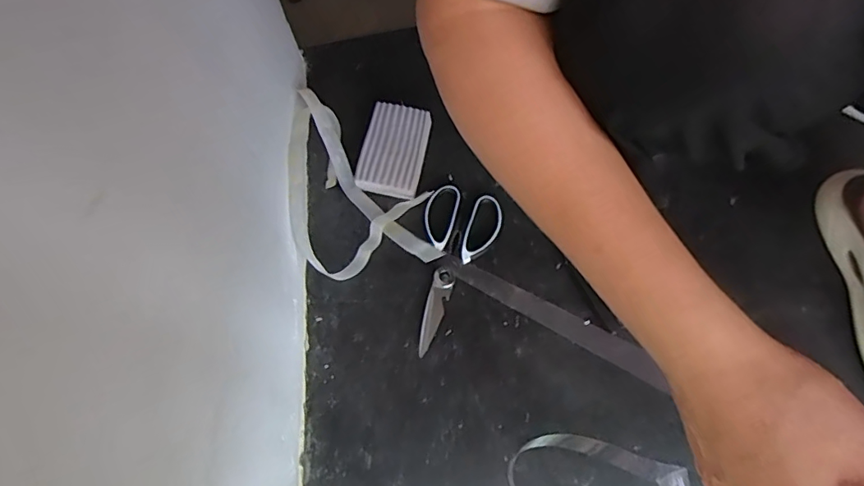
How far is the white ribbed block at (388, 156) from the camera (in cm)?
59.9
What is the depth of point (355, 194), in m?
0.538
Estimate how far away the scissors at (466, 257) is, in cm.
56.7
